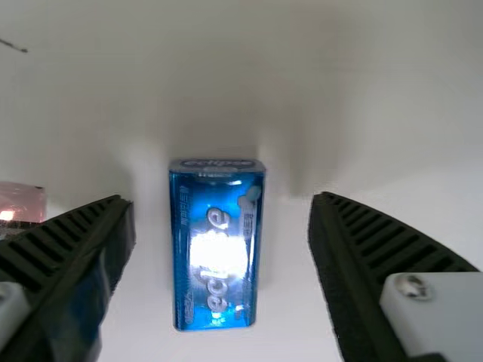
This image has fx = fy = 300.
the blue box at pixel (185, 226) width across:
3.5 centimeters
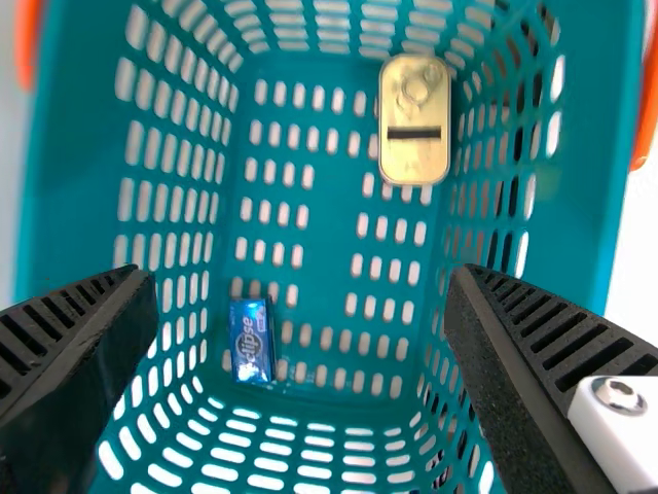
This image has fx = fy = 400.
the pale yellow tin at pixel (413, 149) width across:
5.7 centimeters
